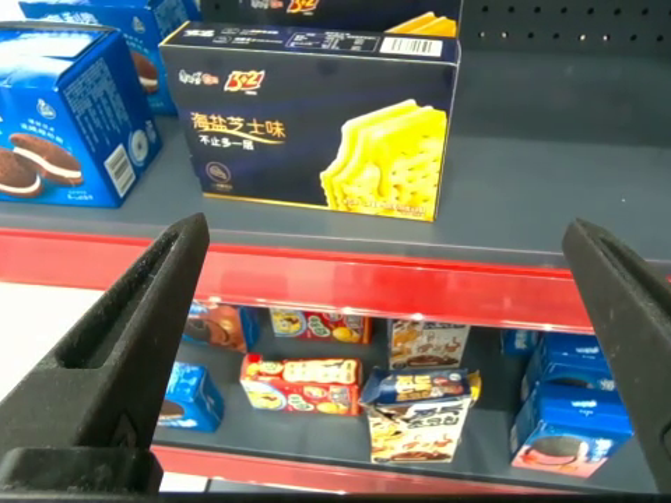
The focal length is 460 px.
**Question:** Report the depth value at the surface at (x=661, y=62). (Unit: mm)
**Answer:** 398 mm from the camera.

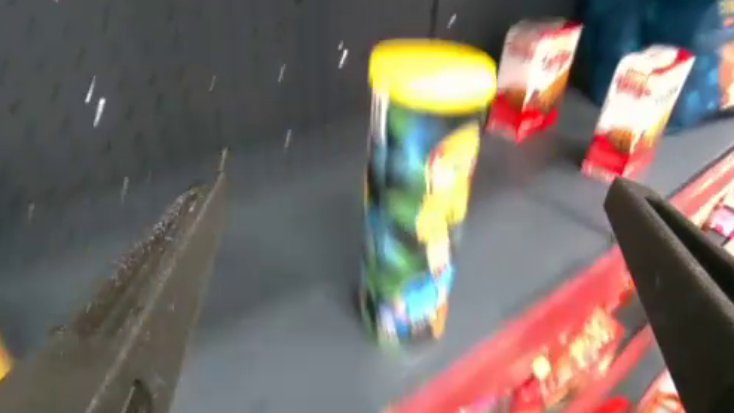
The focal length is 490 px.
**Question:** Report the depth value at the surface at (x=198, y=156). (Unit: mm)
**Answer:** 430 mm from the camera.

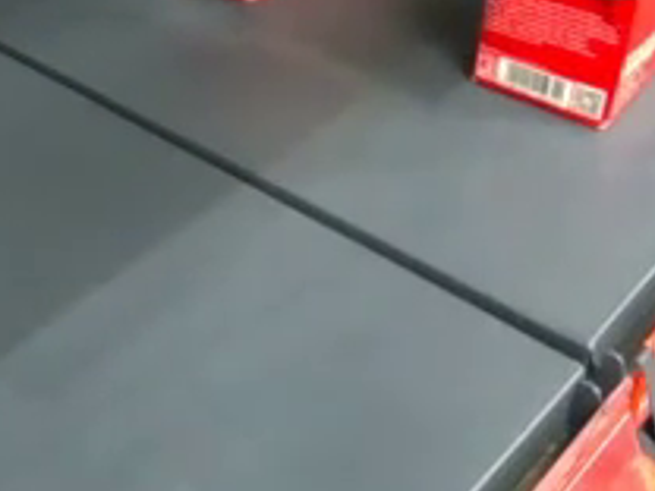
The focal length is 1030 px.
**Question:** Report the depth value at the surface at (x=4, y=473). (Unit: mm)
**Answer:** 216 mm from the camera.

